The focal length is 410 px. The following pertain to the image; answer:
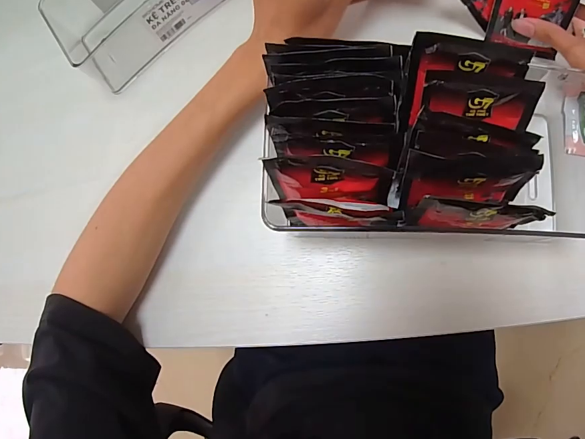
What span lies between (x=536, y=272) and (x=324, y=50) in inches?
8.60

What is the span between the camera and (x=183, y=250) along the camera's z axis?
31.0 centimetres

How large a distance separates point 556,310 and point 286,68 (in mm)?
258

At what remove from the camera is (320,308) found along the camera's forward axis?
288mm

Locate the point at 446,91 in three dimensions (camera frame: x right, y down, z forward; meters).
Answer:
(0.081, -0.072, 0.207)

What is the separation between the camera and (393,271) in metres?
0.282

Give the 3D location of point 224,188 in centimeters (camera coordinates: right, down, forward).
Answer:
(-5.1, -2.3, 30.5)

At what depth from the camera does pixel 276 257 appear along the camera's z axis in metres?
0.298

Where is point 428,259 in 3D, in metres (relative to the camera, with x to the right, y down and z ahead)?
(0.096, 0.028, 0.279)

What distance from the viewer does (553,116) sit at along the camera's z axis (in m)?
0.275

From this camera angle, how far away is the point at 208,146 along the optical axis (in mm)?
285

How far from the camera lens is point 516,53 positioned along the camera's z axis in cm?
19.2

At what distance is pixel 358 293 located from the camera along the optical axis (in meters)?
0.285

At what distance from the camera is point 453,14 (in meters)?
0.303

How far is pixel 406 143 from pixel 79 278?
0.232m

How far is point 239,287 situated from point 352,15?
0.796 feet
